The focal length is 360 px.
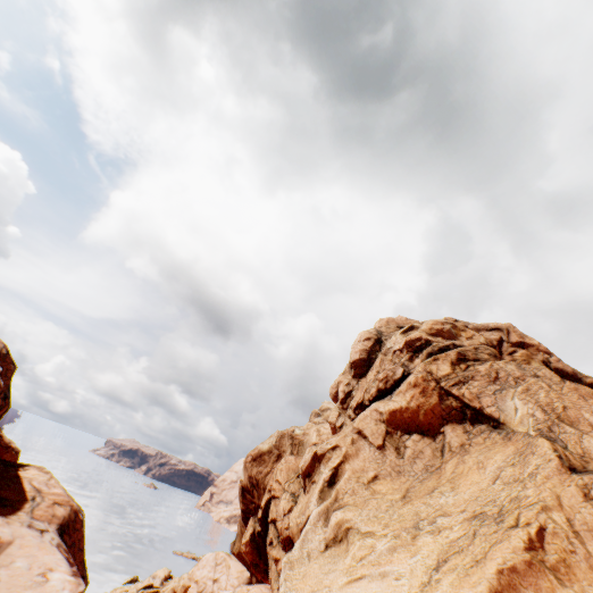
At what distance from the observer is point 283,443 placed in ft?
120

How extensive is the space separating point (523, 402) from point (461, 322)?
13.5 metres

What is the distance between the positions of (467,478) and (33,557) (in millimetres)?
22664

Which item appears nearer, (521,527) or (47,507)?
(521,527)

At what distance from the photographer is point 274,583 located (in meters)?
20.8

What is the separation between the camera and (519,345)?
99.3 ft

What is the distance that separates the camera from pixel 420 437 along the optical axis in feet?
69.9

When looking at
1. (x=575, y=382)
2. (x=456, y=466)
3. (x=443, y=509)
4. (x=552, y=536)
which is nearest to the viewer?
(x=552, y=536)

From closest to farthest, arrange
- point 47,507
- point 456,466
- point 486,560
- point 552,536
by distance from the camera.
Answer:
point 486,560 → point 552,536 → point 456,466 → point 47,507

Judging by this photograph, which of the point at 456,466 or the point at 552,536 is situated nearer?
the point at 552,536

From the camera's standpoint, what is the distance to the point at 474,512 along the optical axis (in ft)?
51.3

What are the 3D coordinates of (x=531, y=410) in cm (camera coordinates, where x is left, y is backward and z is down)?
(-1326, -2058, 655)

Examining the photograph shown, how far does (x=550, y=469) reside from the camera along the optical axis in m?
16.5

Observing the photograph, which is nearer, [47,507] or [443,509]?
[443,509]

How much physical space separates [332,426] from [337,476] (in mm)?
7629

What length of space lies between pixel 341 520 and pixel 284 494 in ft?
22.1

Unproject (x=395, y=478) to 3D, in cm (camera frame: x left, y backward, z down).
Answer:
(-528, -1917, 975)

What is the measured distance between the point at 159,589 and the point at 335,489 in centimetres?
4262

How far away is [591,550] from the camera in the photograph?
539 inches

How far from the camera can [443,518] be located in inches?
625

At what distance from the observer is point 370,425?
22.0 meters

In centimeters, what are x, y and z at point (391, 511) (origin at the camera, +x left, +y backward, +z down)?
(-446, -1693, 1018)

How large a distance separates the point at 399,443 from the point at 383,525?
571cm
